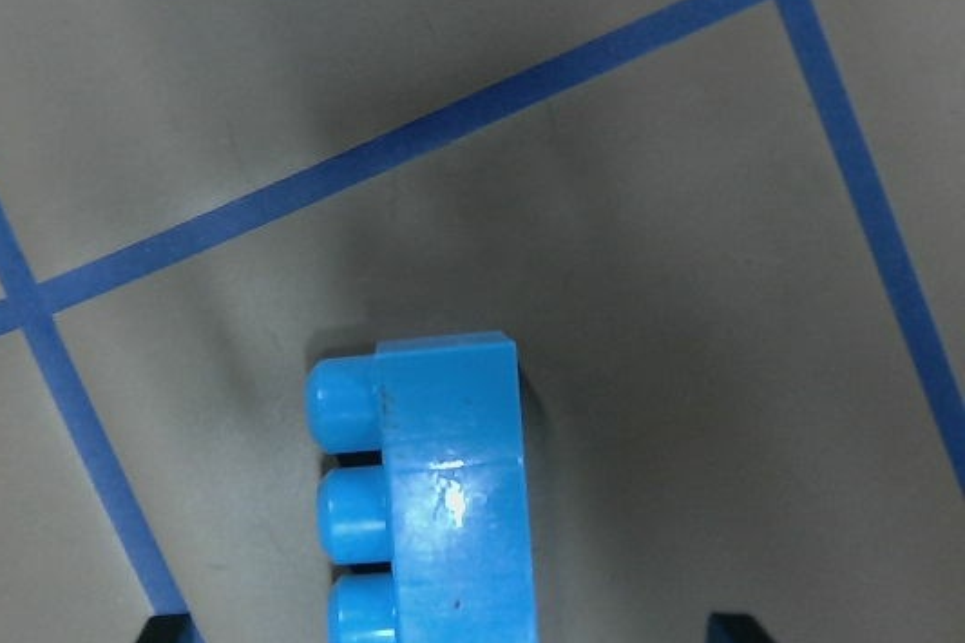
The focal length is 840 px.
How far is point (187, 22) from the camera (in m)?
0.240
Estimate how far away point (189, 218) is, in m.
0.245
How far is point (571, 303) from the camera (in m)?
0.247
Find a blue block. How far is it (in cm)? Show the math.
Pixel: (435, 513)
Endpoints: (319, 526), (526, 508)
Span in the image = √((526 − 319)² + (526 − 508)²) = 208 px
Actual span ≈ 5.6 cm
Depth = focal length × actual span ÷ span in the image = 840 × 5.6 ÷ 208 = 22.6 cm
